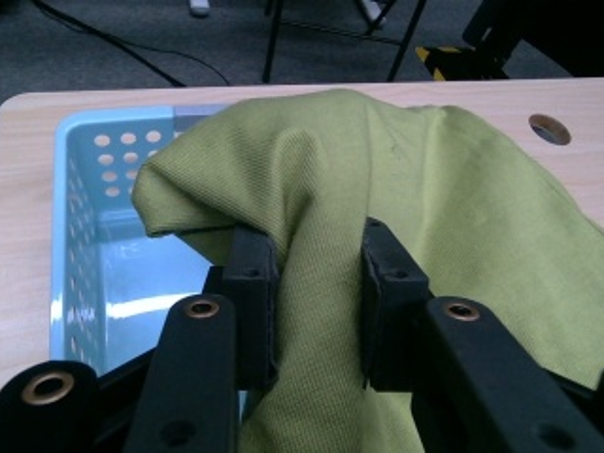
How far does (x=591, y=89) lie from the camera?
0.56 metres

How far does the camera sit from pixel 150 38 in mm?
1446

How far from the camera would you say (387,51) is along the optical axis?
1.72 m

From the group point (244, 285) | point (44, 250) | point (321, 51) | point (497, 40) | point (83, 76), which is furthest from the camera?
point (321, 51)

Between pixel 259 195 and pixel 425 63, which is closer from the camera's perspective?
pixel 259 195

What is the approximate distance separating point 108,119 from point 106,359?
0.14m

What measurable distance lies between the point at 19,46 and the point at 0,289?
146.1cm

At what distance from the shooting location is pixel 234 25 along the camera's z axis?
1.61 m

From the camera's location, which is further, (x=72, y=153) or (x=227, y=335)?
(x=72, y=153)

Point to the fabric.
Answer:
(402, 210)

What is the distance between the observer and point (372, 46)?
5.623 feet

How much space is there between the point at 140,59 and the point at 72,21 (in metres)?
0.29

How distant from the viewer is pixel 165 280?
0.891 ft

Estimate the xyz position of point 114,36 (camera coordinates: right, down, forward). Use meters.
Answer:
(-0.670, -0.677, 1.410)

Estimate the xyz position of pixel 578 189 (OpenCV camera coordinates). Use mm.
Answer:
(279, -37, 432)

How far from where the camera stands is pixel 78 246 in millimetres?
212

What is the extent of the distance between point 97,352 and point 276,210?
185 millimetres

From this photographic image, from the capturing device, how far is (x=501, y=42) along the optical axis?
1.44 meters
